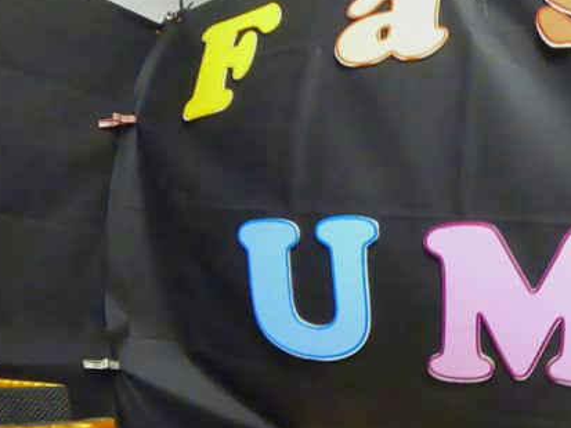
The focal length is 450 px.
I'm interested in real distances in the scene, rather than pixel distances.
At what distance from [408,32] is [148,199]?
2.540ft

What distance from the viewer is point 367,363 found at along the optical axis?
2.551ft

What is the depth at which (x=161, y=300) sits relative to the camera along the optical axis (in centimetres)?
109.7

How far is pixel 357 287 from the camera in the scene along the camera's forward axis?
77.7 cm

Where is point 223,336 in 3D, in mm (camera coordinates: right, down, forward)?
(-167, 316, 1035)

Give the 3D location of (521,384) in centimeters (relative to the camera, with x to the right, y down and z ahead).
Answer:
(35.6, 31.4, 58.0)

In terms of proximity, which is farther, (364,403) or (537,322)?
(364,403)

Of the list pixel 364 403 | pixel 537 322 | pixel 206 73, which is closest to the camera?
pixel 537 322

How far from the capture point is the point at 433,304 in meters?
0.686

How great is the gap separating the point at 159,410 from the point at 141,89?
0.965 m

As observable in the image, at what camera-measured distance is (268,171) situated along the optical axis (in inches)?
36.40

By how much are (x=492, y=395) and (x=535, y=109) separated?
0.538 m

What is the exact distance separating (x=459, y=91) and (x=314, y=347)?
0.604m

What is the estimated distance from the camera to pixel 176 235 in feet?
3.647

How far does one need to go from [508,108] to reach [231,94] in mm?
657

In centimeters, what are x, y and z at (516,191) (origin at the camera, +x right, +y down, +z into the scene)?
(33.6, -4.3, 58.7)

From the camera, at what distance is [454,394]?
2.168 ft

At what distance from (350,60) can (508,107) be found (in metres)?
0.338

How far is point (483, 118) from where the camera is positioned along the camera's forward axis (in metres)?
0.620

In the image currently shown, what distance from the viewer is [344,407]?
82.3 cm

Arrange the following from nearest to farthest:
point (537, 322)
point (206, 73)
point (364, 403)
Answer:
point (537, 322), point (364, 403), point (206, 73)

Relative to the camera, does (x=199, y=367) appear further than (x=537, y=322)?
Yes

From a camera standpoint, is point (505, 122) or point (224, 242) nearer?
point (505, 122)
